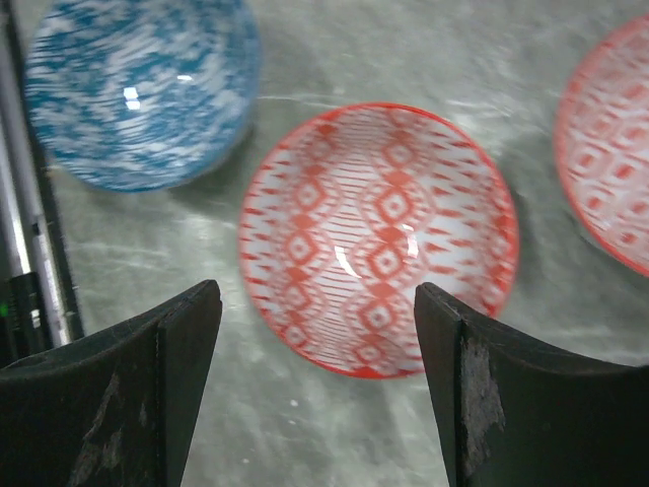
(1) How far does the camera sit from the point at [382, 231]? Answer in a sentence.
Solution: The z-distance from the camera to the point at [382, 231] is 21.7cm.
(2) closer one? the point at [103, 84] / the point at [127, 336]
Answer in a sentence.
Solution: Of the point at [103, 84] and the point at [127, 336], the shallower in depth is the point at [127, 336].
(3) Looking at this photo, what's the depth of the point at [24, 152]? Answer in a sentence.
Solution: The camera sees the point at [24, 152] at a depth of 25.8cm.
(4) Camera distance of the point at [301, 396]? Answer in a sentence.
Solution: The distance between the lens and the point at [301, 396] is 22.7cm.
